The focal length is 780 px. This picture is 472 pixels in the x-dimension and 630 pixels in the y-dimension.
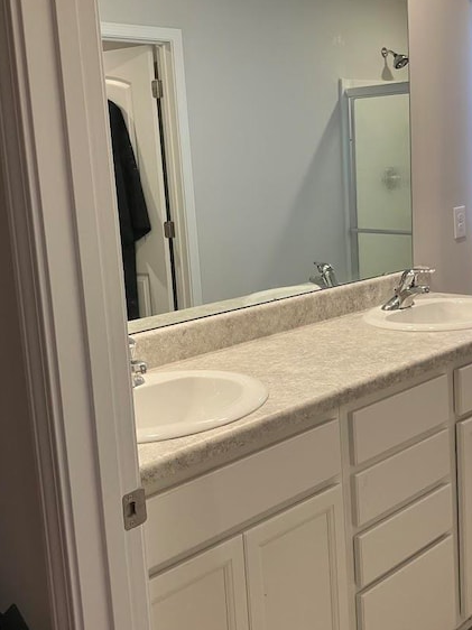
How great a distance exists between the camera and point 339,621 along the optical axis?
5.76 ft

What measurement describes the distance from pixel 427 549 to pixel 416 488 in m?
0.19

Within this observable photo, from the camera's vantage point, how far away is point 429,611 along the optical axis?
2020 mm

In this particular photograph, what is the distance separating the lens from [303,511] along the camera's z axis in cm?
164

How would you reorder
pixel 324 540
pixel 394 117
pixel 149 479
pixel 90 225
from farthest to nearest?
pixel 394 117 → pixel 324 540 → pixel 149 479 → pixel 90 225

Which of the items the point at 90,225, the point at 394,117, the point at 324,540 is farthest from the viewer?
the point at 394,117

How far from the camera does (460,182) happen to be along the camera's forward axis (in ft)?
9.60

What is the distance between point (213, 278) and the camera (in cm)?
216

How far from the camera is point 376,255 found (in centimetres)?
263

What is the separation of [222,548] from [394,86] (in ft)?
5.68

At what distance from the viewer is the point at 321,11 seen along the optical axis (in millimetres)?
2358

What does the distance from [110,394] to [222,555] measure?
1.81ft

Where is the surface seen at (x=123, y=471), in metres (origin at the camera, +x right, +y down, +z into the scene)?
(-0.16, 0.22, 1.12)

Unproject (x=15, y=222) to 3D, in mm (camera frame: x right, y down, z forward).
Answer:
(-284, -120, 1019)

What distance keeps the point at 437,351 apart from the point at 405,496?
363mm

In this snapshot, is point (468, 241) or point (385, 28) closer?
point (385, 28)

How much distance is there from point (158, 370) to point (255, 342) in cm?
35

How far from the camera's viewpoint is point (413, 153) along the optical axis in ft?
8.90

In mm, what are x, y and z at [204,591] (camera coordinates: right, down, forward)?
(-57, 511, 1470)

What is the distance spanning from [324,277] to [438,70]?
93cm

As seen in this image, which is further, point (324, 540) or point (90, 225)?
point (324, 540)

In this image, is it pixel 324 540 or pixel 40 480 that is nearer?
pixel 40 480

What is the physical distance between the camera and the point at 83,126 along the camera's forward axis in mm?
1012
